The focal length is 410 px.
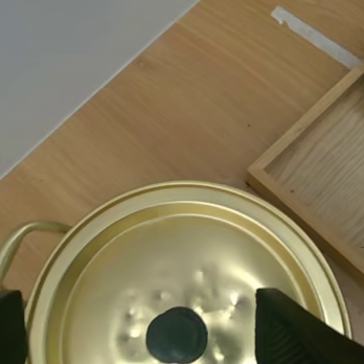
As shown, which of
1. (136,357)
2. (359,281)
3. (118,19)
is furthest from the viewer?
(118,19)

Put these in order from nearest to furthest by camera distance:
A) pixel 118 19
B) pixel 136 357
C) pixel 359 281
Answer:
1. pixel 136 357
2. pixel 359 281
3. pixel 118 19

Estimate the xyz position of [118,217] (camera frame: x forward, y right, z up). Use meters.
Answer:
(0.229, -0.036, -0.020)

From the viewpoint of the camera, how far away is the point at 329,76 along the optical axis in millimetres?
327

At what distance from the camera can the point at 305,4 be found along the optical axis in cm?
35.3

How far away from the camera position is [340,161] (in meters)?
0.29

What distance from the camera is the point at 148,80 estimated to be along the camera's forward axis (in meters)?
0.35

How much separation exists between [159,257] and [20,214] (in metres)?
0.16

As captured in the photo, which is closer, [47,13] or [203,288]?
[203,288]

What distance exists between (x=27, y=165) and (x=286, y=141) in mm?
209

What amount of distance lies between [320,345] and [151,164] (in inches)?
10.12

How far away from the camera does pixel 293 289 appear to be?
8.28 inches

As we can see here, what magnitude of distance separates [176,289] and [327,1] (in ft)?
0.92

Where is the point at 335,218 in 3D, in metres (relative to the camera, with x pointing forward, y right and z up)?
(0.281, 0.106, -0.026)

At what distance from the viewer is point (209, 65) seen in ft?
1.14

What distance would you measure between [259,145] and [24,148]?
191mm

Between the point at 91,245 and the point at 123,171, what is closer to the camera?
the point at 91,245

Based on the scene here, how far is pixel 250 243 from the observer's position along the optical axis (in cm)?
22.1

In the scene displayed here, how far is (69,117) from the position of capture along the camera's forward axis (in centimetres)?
35.0

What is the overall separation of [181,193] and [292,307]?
0.14 m

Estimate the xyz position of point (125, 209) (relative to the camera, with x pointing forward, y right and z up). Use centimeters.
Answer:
(23.0, -3.2, -1.6)

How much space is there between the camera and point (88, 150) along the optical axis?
0.34 meters

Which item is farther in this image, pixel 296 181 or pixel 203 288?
pixel 296 181
